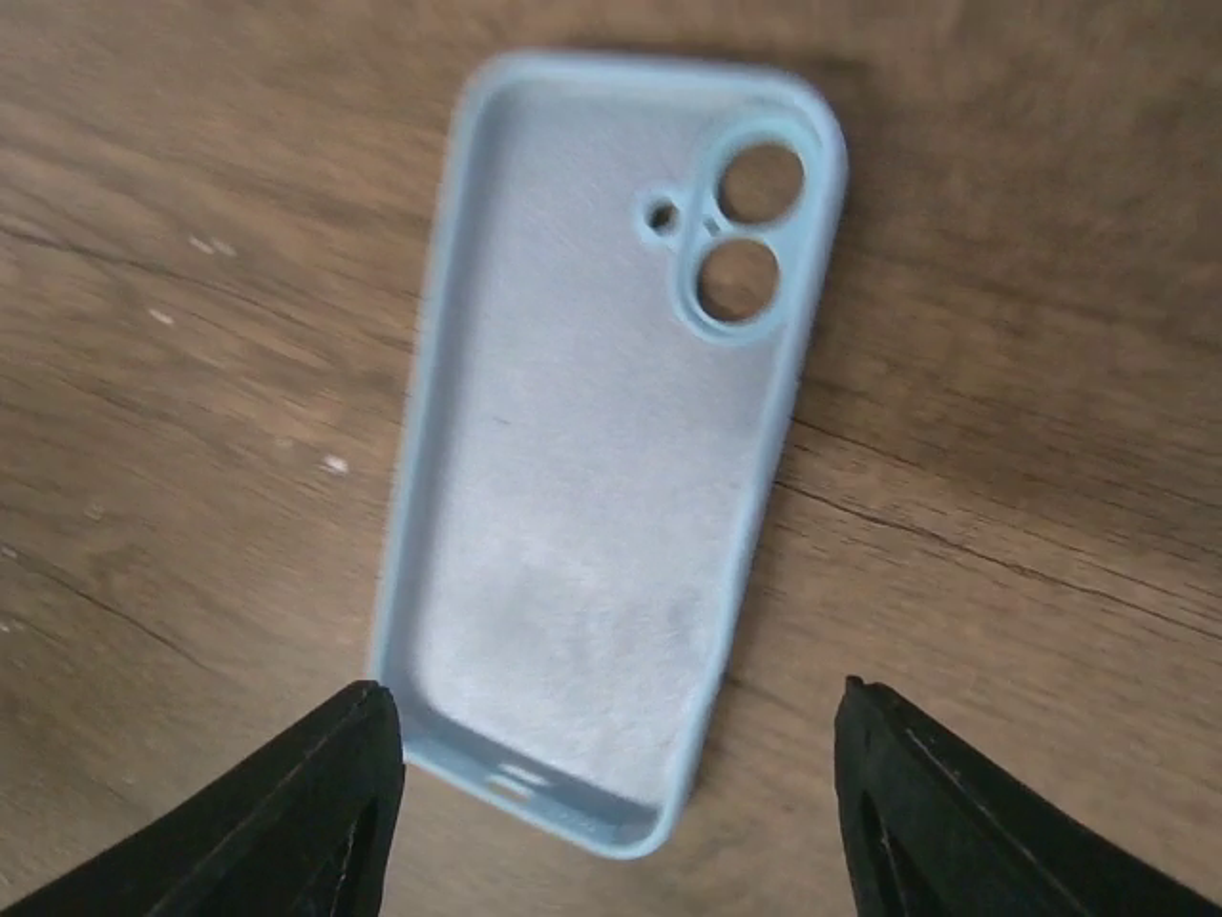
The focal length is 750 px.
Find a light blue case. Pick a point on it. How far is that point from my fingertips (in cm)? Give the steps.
Where the fingertips would meet: at (619, 727), depth ≈ 9.5 cm
Light blue case: at (592, 444), depth ≈ 15.4 cm
Ahead = object depth - fingertip depth = 15.4 - 9.5 = 5.9 cm
Right of the fingertips ≈ -0.5 cm
Down from the fingertips ≈ -3.7 cm
Distance = sqrt(ahead^2 + right^2 + down^2) = sqrt(5.9^2 + (-0.5)^2 + (-3.7)^2) = 7.0 cm
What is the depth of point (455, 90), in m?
0.160
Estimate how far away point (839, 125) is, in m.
0.132
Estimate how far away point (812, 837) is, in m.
0.149
